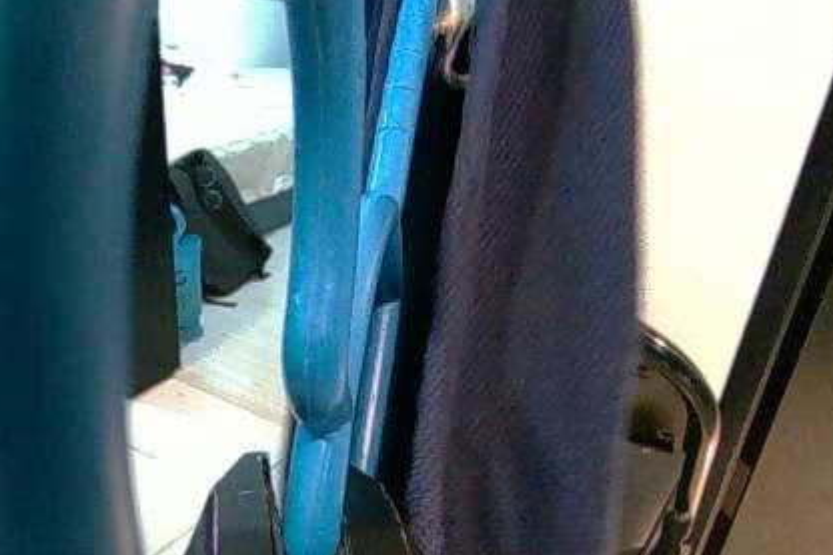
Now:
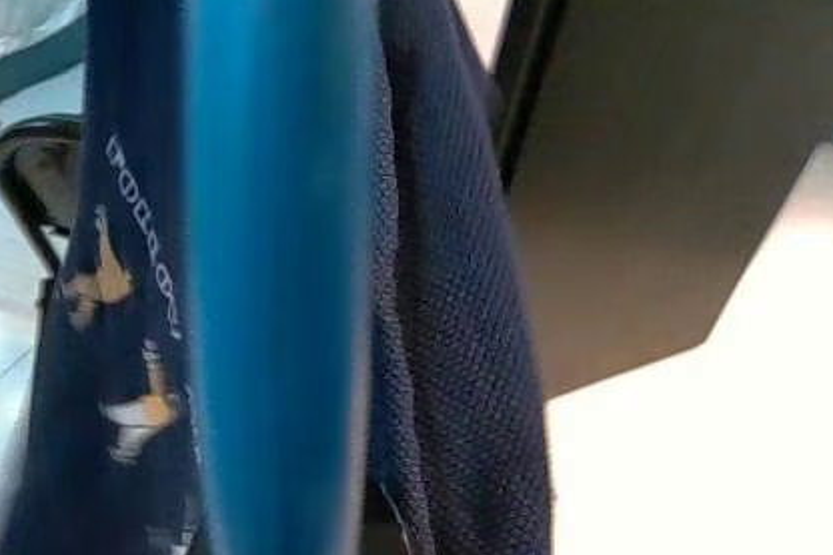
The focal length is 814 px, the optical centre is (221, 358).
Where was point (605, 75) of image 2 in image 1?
out of view
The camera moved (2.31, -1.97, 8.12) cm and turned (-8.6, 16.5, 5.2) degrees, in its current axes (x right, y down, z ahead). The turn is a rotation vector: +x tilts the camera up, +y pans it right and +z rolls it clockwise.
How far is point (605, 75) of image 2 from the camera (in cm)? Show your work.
Same point in image 1: out of view, so can't triangulate
Depth ~ 90.1 cm
